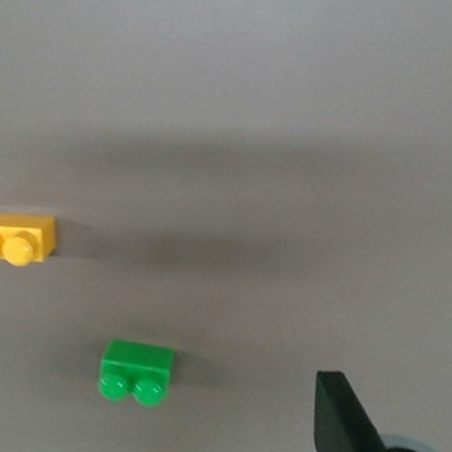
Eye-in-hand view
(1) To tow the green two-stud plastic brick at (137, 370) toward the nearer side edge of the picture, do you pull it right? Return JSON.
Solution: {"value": "no"}
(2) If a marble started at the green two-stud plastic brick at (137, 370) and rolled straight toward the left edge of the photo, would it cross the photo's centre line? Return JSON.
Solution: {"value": "no"}
